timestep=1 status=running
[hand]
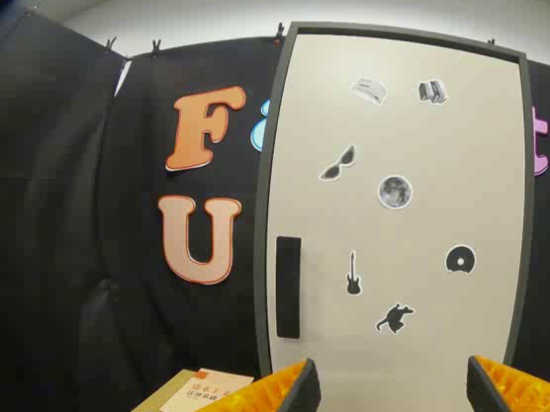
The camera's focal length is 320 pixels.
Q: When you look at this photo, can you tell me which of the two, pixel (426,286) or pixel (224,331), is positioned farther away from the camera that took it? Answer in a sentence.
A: It would be pixel (224,331).
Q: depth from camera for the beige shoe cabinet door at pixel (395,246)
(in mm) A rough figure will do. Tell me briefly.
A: 361 mm.
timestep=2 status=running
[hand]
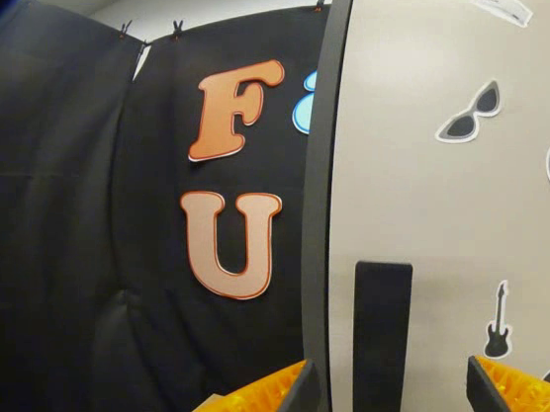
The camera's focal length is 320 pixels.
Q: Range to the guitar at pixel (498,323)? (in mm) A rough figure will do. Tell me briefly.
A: 166 mm from the camera.
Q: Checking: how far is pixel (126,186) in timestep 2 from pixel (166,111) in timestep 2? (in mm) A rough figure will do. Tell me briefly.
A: Roughly 295 mm.
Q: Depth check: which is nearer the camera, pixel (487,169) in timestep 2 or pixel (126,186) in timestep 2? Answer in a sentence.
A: Pretty sure it's pixel (487,169) in timestep 2.
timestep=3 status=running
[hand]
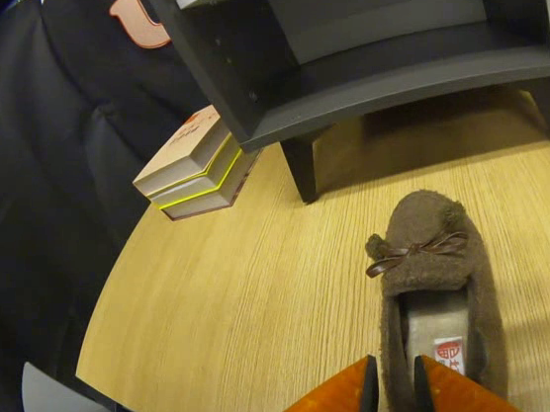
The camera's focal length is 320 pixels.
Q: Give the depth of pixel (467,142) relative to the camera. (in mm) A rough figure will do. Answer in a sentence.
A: It's about 318 mm away.
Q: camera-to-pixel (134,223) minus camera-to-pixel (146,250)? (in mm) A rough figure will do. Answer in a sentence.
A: Pixel (134,223) is farther by 430 mm.
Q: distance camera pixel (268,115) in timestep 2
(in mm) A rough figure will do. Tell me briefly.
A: Around 827 mm.
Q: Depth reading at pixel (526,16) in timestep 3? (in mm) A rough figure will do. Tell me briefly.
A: Roughly 217 mm from the viewpoint.
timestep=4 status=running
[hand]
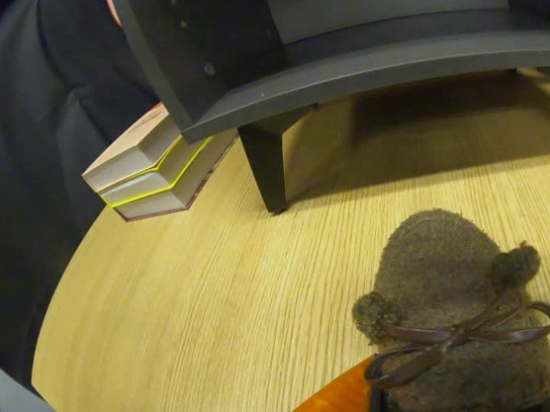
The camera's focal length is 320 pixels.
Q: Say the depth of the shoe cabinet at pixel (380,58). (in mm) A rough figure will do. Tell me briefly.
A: 182 mm, roughly.
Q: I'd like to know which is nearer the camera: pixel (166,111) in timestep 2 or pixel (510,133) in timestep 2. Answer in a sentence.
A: The nearer one is pixel (510,133) in timestep 2.
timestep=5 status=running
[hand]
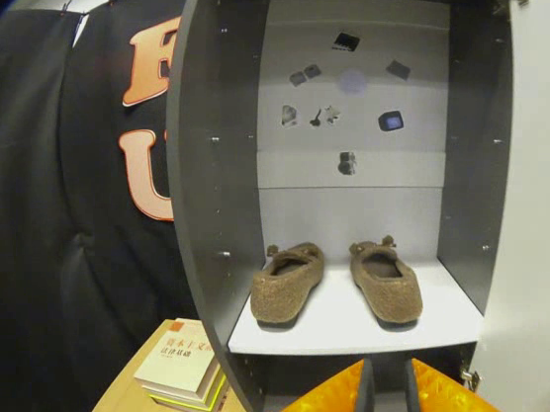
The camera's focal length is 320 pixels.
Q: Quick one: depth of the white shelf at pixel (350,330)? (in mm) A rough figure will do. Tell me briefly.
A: 358 mm, roughly.
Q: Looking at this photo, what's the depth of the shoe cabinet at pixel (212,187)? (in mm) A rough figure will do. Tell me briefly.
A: Depth: 380 mm.
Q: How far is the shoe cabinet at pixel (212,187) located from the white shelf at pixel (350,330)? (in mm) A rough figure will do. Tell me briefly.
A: Looks like 255 mm.
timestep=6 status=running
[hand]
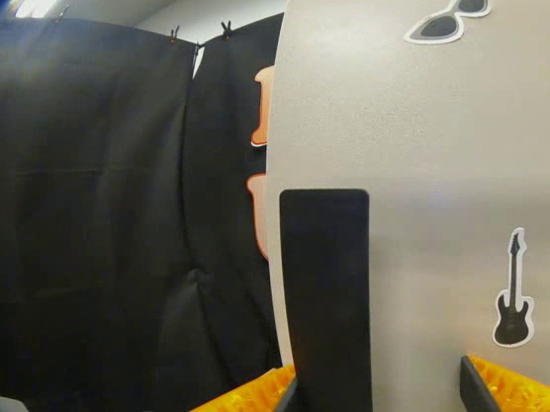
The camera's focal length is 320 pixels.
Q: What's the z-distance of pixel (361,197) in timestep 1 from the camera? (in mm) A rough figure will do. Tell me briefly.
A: 375 mm from the camera.
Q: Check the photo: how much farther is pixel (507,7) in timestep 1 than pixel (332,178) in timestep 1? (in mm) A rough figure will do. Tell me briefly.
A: 568 mm, approximately.
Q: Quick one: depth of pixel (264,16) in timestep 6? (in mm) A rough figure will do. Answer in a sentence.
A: It's roughly 987 mm from the lens.
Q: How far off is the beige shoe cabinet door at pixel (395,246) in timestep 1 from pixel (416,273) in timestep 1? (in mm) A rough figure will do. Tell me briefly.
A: 47 mm or so.
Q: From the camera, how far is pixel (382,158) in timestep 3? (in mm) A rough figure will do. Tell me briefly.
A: Close to 375 mm.
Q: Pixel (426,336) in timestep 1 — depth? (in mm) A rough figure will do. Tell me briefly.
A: Maybe 342 mm.
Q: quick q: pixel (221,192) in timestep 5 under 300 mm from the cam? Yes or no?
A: no
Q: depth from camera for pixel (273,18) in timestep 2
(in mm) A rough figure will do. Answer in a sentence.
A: I'd estimate 879 mm.
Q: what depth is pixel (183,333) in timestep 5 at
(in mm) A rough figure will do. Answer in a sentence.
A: It's roughly 664 mm from the lens.
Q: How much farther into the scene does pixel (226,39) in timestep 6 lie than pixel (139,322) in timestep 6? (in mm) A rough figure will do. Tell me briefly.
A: Close to 196 mm.
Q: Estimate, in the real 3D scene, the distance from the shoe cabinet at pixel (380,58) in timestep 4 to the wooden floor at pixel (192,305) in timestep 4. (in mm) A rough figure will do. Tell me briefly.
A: About 246 mm.
